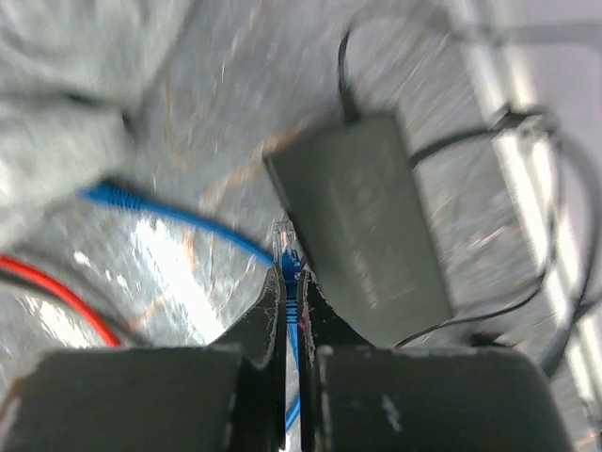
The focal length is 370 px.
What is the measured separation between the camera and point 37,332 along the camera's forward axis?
215 mm

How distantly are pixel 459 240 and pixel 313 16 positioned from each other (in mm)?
137

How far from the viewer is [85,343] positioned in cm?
21.6

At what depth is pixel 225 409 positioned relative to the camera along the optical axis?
0.104 feet

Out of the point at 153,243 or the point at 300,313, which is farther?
the point at 153,243

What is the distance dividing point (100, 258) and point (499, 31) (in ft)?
0.776

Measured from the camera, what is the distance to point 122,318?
211 millimetres

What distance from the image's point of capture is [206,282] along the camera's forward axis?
0.206 m

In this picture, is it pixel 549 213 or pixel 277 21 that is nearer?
pixel 277 21

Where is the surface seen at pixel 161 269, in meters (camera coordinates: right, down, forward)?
(-0.077, 0.024, 0.204)

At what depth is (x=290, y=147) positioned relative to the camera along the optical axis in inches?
7.27

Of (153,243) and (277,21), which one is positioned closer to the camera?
(277,21)

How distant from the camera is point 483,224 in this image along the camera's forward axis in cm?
20.0

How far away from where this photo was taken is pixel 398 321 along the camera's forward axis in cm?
21.5

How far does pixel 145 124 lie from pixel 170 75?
0.089ft

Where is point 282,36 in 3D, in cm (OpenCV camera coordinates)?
(-0.8, -9.0, 17.3)

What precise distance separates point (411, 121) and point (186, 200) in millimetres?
122
